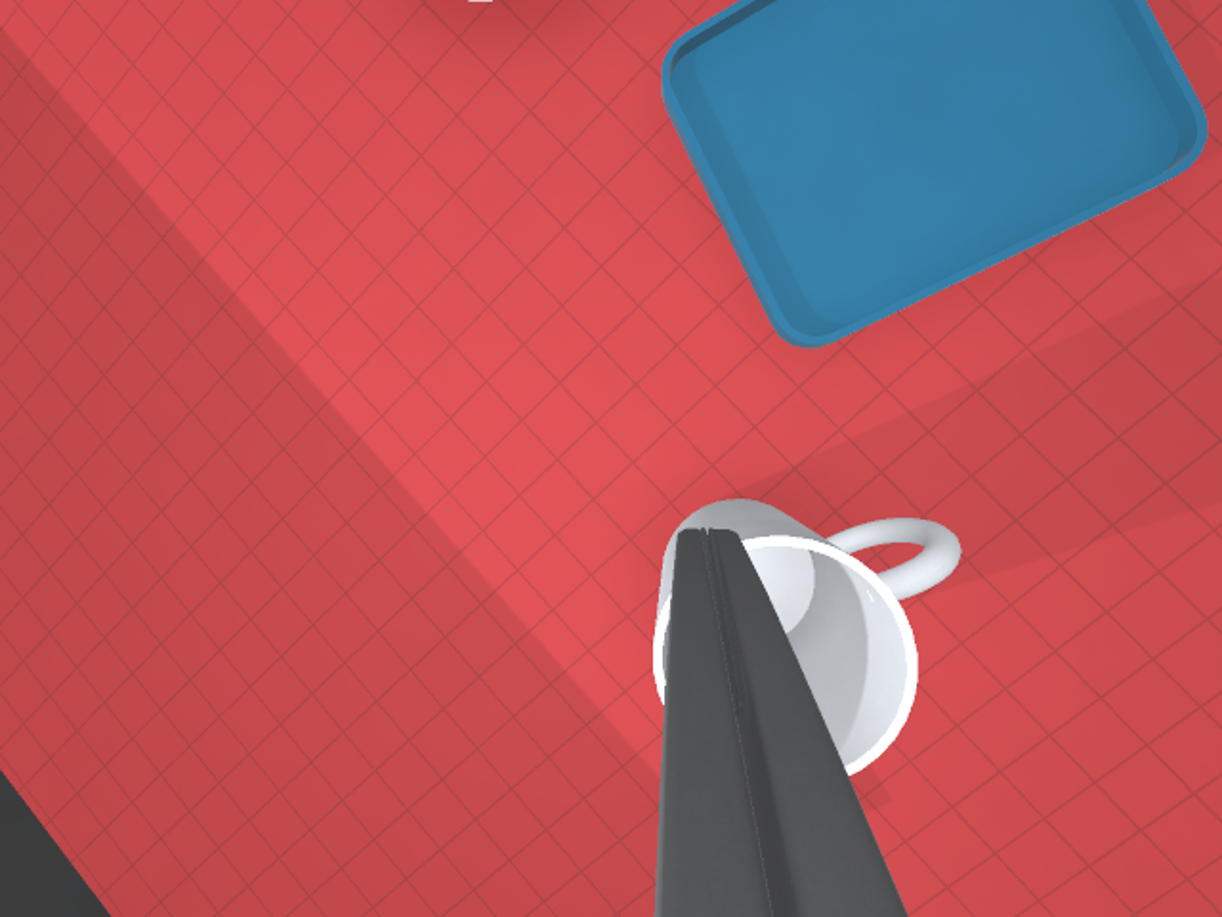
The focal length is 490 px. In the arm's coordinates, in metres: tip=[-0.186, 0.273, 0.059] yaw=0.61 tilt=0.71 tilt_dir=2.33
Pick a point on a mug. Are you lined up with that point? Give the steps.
Mug: at (833, 614)
Spot straight below the gripper: (690, 488)
Gap right in the image ≈ 0.060 m
Gap up in the image ≈ -0.049 m
Image right, in the arm's axes = (cos(yaw), sin(yaw)) = (cos(0.61), sin(0.61)) = (0.820, 0.573)
Image up, in the arm's axes = (-sin(yaw), cos(yaw)) = (-0.573, 0.820)
Move = gap right × image right + gap up × image up = 0.060 × (0.820, 0.573) + (-0.049) × (-0.573, 0.820) = (0.077, -0.006) m
New position = tip + move = (-0.186, 0.273) + (0.077, -0.006) = (-0.109, 0.267) m
Distance to move = √(0.077² + (-0.006)²) = 0.077 m
Lined up (within 0.02 m)? 0.077 ≥ 0.02, so no
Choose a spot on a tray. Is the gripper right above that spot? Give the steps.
Tray: at (919, 140)
Spot straight below the gripper: (690, 488)
Gap right in the image ≈ 0.103 m
Gap up in the image ≈ 0.165 m
Image right, in the arm's axes = (cos(yaw), sin(yaw)) = (cos(0.61), sin(0.61)) = (0.820, 0.573)
Image up, in the arm's axes = (-sin(yaw), cos(yaw)) = (-0.573, 0.820)
Move = gap right × image right + gap up × image up = 0.103 × (0.820, 0.573) + 0.165 × (-0.573, 0.820) = (-0.010, 0.194) m
New position = tip + move = (-0.186, 0.273) + (-0.010, 0.194) = (-0.196, 0.467) m
Distance to move = √((-0.010)² + 0.194²) = 0.194 m
Lined up (within 0.02 m)? 0.194 ≥ 0.02, so no
